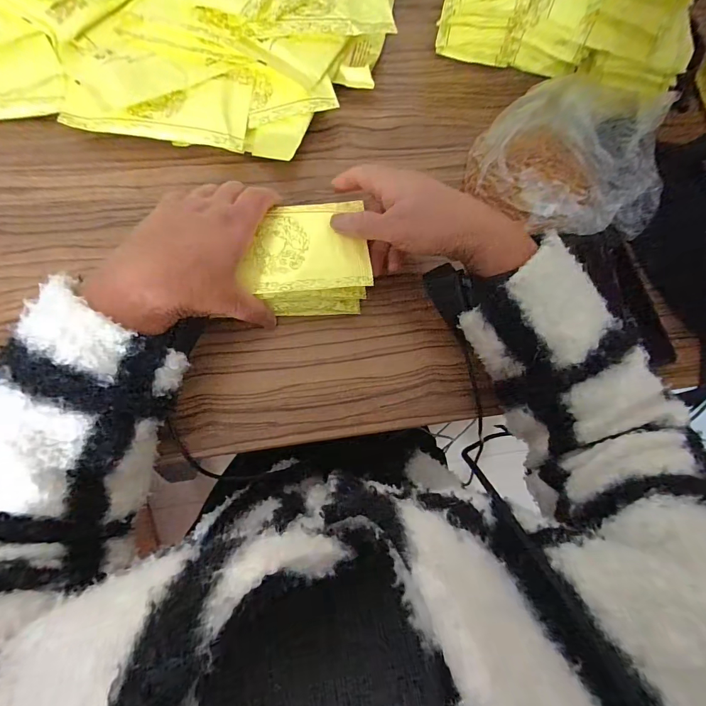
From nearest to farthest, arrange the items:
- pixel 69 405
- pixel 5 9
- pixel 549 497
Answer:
pixel 69 405, pixel 549 497, pixel 5 9

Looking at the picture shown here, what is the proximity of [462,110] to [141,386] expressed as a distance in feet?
1.482

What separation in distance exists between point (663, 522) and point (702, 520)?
0.020m

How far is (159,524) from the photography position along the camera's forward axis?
3.082ft

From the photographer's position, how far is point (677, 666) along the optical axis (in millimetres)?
137

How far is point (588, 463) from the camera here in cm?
28.3

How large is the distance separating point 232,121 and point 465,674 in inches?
17.96

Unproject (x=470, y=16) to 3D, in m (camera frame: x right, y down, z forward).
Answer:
(0.132, -0.378, 0.424)

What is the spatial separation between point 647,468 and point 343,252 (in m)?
0.275

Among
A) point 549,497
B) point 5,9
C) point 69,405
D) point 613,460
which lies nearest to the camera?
point 69,405

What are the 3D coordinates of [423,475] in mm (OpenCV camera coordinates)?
(83, 144, 445)

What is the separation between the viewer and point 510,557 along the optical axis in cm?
19.5

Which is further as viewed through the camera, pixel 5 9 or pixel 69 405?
pixel 5 9

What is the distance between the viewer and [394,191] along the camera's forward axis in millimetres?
303

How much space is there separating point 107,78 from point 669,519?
579 millimetres

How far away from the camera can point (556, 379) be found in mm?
286

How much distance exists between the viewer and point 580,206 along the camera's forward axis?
0.361 metres

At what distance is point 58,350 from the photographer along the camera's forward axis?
221 mm

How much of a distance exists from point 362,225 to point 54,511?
0.295 m

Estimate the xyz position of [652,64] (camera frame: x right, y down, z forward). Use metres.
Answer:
(0.316, -0.304, 0.398)

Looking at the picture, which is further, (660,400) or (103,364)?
(660,400)

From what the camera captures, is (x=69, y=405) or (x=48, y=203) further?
(x=48, y=203)

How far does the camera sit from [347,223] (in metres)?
0.324
